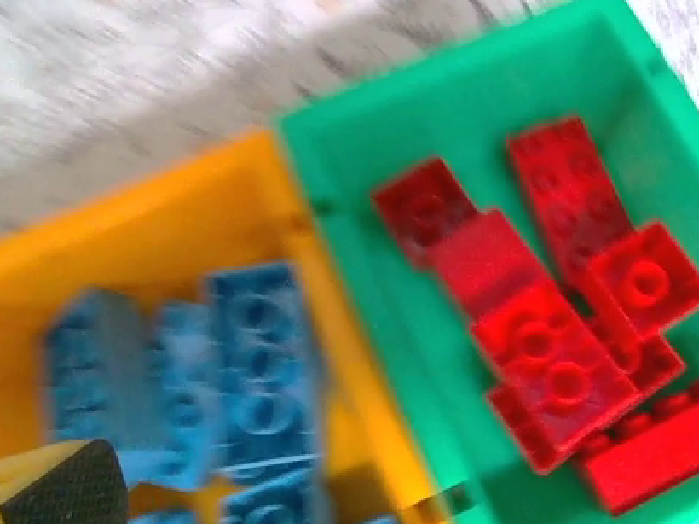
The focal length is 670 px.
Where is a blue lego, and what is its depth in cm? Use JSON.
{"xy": [271, 374], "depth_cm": 21.2}
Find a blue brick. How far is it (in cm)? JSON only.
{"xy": [104, 395], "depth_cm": 21.0}
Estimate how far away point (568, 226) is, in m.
0.25
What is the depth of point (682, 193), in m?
0.21
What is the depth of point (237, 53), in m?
0.30
